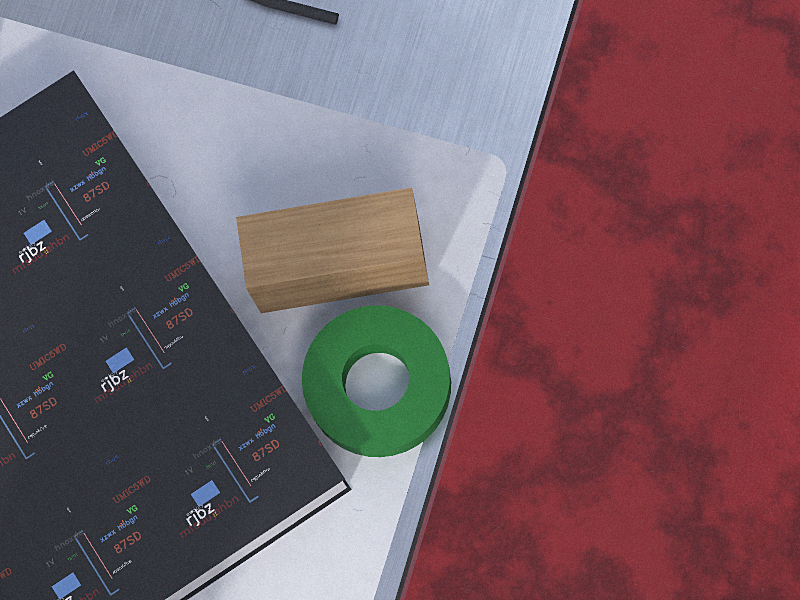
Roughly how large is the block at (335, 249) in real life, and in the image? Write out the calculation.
Physical size ≈ 8.3 cm
Edges: (243, 265), (420, 236)
Apparent size = √((420 − 243)² + (265 − 236)²) = 179 px
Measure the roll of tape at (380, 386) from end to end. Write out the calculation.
Physical size ≈ 7.2 cm
Edges: (343, 313), (411, 448)
Apparent size = √((411 − 343)² + (448 − 313)²) = 151 px
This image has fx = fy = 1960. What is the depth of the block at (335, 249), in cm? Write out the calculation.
Depth = focal length × physical size ÷ apparent size = 1960 × 8.3 ÷ 179 = 90.9 cm
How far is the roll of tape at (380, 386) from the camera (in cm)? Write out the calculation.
Depth = focal length × physical size ÷ apparent size = 1960 × 7.2 ÷ 151 = 93.5 cm
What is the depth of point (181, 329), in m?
0.921
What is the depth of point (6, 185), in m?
0.943
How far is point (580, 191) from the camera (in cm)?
167.9
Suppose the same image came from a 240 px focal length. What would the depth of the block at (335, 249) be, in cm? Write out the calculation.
Depth = focal length × physical size ÷ apparent size = 240 × 8.3 ÷ 179 = 11.1 cm
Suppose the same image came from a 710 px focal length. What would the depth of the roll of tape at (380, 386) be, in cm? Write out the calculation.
Depth = focal length × physical size ÷ apparent size = 710 × 7.2 ÷ 151 = 33.9 cm
